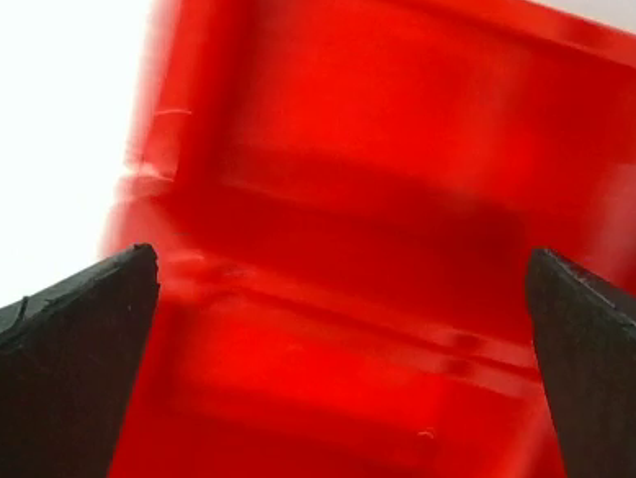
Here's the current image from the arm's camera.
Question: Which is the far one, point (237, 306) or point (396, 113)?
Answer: The farther one is point (396, 113).

